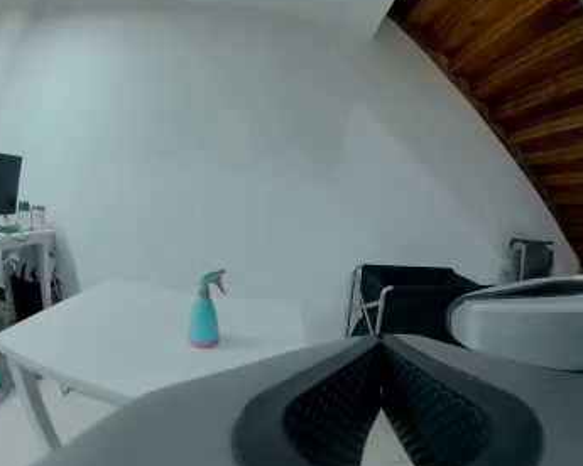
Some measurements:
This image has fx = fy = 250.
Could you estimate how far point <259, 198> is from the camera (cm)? 169.0
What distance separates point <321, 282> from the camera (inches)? 68.7
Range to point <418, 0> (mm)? 1251
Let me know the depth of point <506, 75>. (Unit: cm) 113.1
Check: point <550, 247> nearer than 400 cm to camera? yes
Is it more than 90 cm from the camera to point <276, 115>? yes
